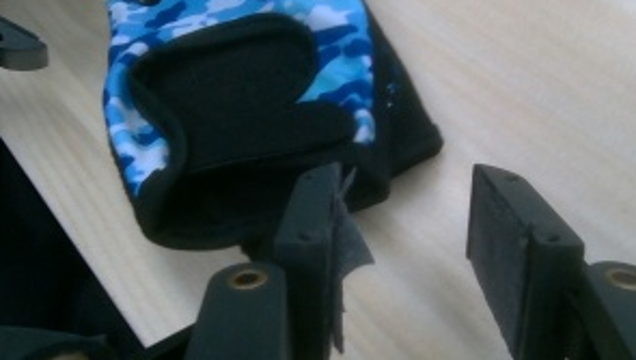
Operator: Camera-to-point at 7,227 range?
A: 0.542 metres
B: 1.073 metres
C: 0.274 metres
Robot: C
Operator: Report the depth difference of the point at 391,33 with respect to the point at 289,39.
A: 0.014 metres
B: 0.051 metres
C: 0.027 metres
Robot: C
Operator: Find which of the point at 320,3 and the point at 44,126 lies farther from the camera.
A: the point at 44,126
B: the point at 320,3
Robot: A
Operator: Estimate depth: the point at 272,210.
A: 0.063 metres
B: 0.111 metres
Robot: B
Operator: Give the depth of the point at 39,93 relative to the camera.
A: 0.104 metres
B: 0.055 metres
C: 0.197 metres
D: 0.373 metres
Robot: C
